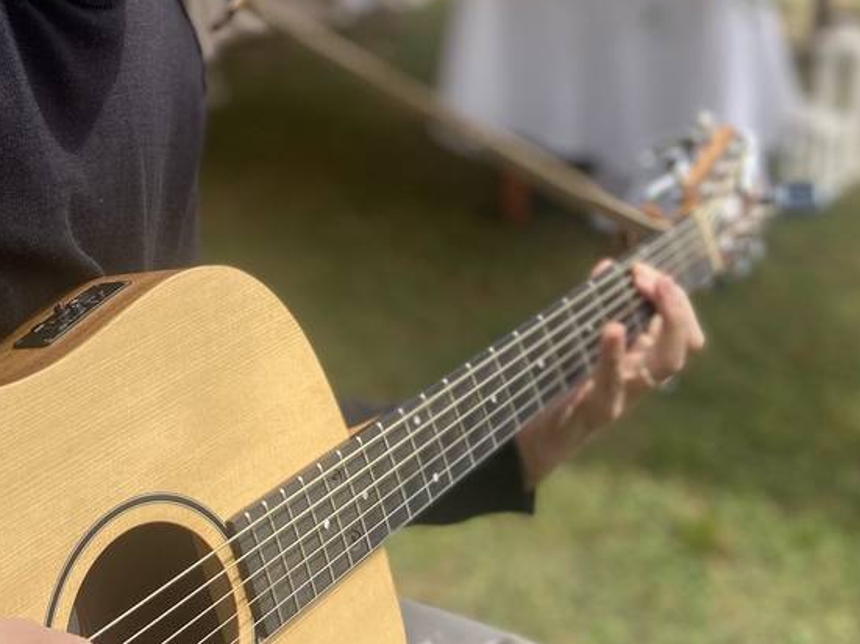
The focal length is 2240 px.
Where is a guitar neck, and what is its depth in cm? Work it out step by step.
Pixel: (442, 435)
Edges: (250, 585), (704, 230)
Size in the image = sqrt((704 - 250)**2 + (585 - 230)**2) = 576 px
True size ~ 28.3 cm
Depth = focal length * true size / size in the image = 2240 * 28.3 / 576 = 110.1 cm
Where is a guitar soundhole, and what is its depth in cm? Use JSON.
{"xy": [159, 635], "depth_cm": 98.7}
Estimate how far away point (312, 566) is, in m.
1.031
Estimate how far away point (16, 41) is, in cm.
95.7
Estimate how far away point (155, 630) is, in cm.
98.6
